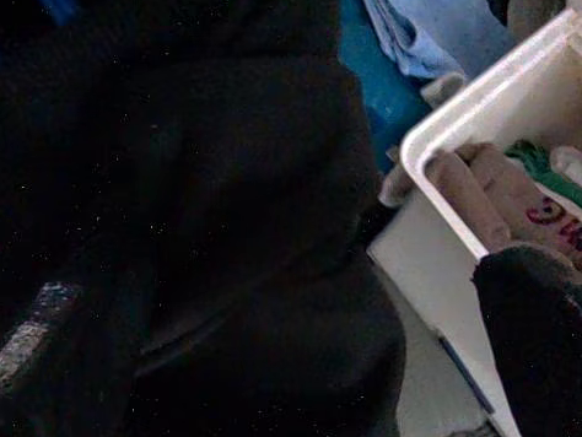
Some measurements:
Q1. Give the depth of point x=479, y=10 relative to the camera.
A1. 23.7 inches or so.

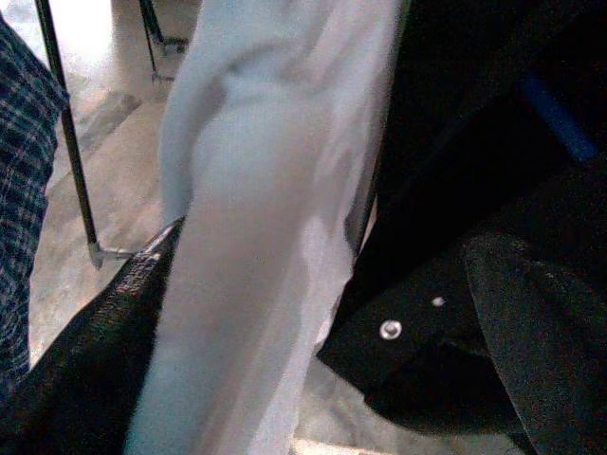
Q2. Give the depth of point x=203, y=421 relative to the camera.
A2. 2.5 inches or so.

